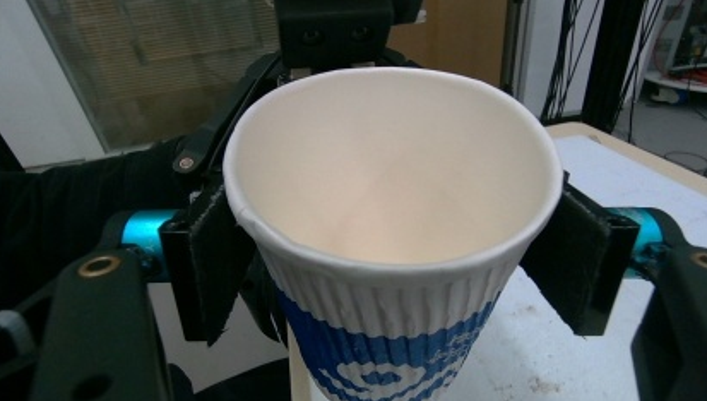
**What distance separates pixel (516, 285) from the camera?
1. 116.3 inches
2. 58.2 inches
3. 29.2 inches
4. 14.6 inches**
4

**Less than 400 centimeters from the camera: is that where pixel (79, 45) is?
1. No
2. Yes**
2

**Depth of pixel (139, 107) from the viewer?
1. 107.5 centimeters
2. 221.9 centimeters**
2

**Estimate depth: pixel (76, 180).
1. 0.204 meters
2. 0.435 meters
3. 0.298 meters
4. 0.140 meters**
3

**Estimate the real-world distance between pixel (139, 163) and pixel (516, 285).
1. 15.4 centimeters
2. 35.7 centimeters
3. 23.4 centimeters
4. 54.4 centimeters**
2

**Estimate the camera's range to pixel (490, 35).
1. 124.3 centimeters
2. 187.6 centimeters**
2

